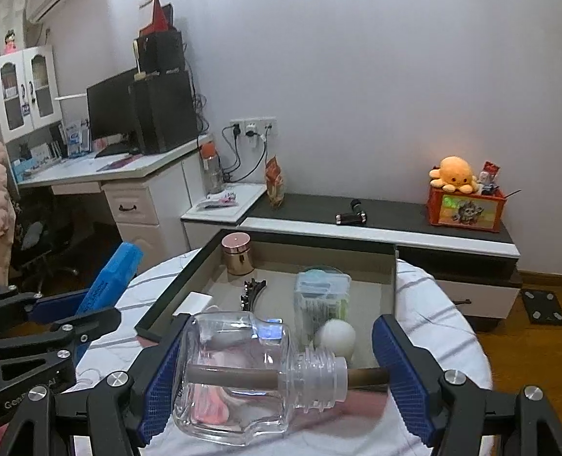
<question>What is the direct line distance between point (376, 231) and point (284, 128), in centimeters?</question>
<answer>Around 65.7 cm</answer>
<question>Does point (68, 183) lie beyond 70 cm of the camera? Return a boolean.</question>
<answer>True</answer>
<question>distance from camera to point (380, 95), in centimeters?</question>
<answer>Around 116.4 cm</answer>
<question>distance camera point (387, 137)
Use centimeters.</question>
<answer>Around 124.5 cm</answer>
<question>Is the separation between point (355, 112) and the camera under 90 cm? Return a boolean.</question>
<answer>False</answer>
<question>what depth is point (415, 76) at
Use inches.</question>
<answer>Around 42.1 in</answer>
